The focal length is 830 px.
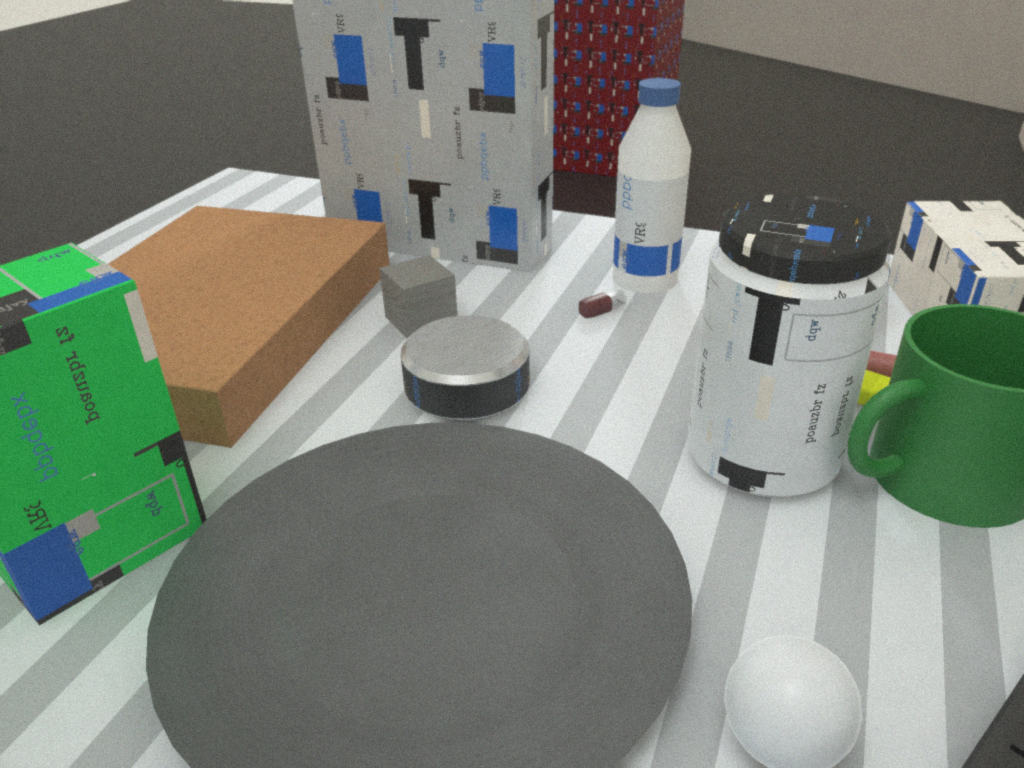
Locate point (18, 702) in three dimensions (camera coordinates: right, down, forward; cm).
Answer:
(-21.8, 14.1, 36.9)

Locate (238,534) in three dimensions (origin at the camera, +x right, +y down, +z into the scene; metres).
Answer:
(-0.143, 0.079, 0.436)

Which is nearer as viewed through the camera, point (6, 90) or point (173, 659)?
point (173, 659)

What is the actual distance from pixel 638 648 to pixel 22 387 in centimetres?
29.0

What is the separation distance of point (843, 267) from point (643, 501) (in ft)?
0.511

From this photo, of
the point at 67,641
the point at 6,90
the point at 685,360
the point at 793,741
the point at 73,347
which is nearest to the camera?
the point at 793,741

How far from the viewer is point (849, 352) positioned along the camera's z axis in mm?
415

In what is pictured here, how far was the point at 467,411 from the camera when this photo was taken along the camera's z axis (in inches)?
20.76

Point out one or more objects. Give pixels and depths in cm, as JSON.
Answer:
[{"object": "plate", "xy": [422, 610], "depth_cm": 40.2}, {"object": "plug", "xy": [601, 303], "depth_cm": 64.0}]

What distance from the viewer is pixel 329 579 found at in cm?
42.0

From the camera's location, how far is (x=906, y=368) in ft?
1.445

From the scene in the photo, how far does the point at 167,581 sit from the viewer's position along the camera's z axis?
40.6cm

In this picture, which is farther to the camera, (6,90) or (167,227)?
(6,90)

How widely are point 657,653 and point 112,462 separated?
10.65 inches

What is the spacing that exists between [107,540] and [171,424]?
2.56 inches

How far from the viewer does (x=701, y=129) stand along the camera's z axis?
121.96 inches

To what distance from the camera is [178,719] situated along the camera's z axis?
0.343 m

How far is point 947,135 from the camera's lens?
117.40 inches
